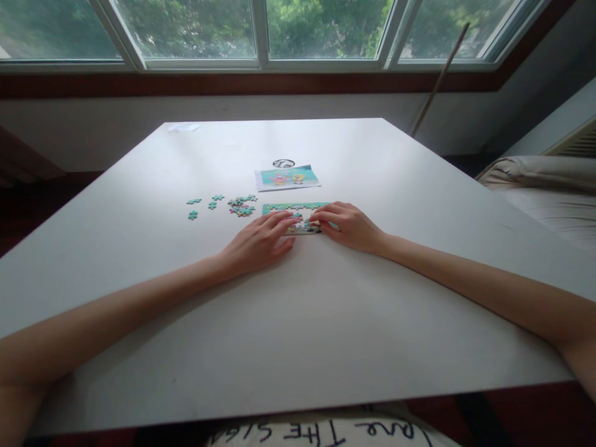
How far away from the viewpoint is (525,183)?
1.110 meters

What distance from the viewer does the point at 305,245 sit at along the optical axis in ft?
0.966

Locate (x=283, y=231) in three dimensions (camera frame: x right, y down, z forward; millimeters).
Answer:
(-22, 16, 282)

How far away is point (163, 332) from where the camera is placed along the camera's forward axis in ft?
0.719

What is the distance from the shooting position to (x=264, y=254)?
266 mm

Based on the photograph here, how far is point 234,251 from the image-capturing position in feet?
0.842

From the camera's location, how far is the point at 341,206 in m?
0.308

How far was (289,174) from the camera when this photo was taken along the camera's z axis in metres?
0.468

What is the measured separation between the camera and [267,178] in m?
0.454

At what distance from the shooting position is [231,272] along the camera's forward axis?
24.8 centimetres
